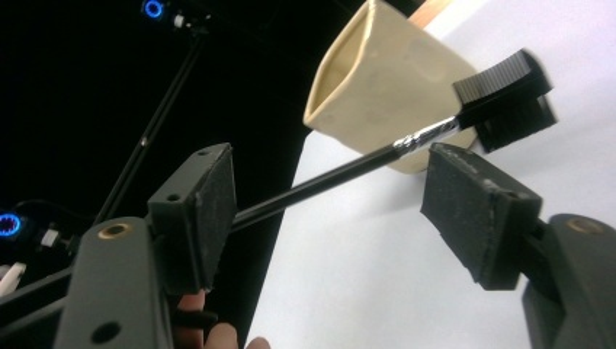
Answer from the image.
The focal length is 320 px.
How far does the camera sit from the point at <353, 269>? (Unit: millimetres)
~302 mm

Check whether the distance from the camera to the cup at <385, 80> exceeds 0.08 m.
yes

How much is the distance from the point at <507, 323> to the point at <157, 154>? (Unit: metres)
~0.923 m

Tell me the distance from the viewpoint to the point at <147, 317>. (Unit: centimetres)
~5.0 cm

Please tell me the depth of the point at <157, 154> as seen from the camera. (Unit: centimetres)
~90.3 cm

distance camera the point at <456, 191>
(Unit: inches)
~3.4 in

